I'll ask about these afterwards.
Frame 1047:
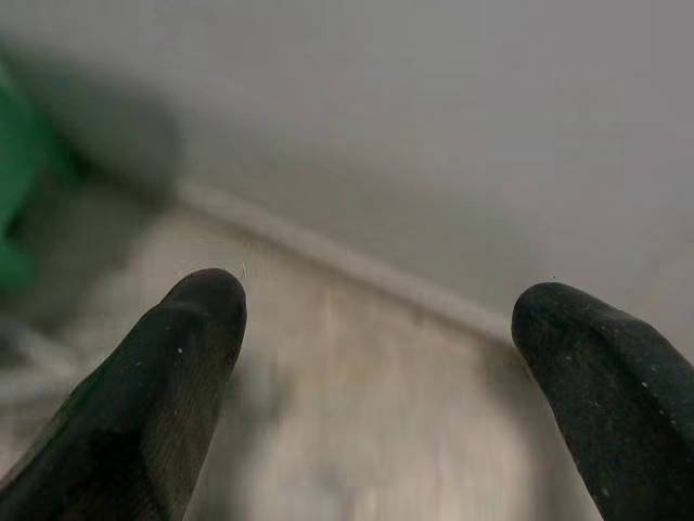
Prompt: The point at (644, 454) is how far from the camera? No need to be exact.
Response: 62 mm

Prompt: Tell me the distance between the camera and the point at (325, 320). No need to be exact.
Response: 802 mm

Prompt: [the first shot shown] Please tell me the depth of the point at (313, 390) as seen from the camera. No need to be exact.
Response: 742 mm

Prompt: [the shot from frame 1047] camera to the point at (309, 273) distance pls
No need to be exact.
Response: 851 mm

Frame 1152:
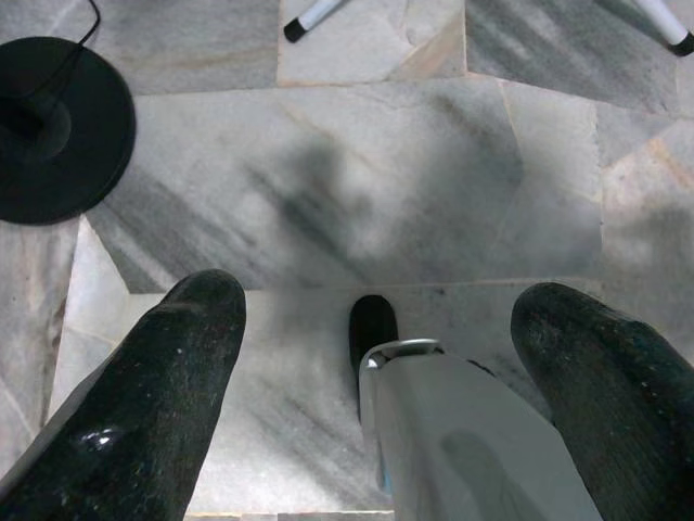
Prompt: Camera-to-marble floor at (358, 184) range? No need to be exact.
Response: 661 mm

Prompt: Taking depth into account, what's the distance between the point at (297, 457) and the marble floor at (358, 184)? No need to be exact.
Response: 404 mm

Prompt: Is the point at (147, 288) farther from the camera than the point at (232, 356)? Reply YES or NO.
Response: YES

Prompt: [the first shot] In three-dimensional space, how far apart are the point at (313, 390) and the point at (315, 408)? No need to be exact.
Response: 30 mm

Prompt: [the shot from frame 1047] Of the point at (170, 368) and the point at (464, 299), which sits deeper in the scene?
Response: the point at (464, 299)

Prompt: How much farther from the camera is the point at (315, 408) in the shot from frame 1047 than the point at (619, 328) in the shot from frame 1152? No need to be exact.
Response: 654 mm

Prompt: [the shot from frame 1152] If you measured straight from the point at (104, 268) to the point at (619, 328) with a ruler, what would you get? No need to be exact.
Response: 718 mm

